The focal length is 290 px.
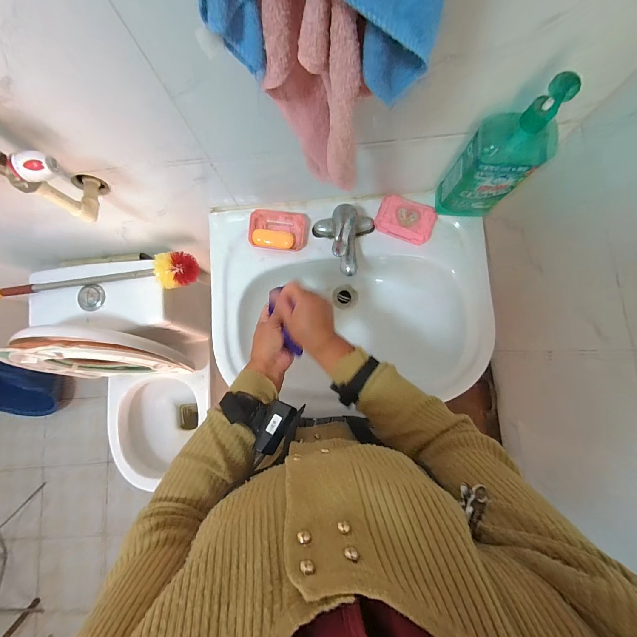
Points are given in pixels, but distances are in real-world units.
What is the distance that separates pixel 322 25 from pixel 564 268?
0.575 m

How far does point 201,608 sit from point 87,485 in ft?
6.258

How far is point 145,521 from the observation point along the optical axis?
1.005 feet

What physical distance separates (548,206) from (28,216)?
1.174 m

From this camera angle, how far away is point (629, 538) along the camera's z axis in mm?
442

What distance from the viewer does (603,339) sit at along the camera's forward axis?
0.476 meters

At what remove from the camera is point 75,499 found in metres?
1.496

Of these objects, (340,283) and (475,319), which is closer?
(475,319)

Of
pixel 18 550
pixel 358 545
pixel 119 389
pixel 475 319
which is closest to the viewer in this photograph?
pixel 358 545

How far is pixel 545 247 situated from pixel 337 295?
449 millimetres

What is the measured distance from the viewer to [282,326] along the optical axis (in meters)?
0.460

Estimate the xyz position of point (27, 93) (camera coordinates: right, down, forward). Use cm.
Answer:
(-35.0, -27.1, 35.2)

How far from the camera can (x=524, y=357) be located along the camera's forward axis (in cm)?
65.2

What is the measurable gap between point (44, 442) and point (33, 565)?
567 millimetres

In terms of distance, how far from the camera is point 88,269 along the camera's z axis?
820 millimetres

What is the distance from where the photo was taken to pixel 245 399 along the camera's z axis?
1.300 feet

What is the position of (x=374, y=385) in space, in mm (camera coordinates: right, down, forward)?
(76, 92, 398)

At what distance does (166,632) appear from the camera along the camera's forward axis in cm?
16.3

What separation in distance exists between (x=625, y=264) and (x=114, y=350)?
972 mm

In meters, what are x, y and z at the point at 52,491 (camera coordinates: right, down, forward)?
(-1.313, 0.852, 1.442)

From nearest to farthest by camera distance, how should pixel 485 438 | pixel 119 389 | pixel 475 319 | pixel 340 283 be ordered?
pixel 485 438, pixel 475 319, pixel 340 283, pixel 119 389

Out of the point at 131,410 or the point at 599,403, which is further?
the point at 131,410

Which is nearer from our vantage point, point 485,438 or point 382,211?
point 485,438
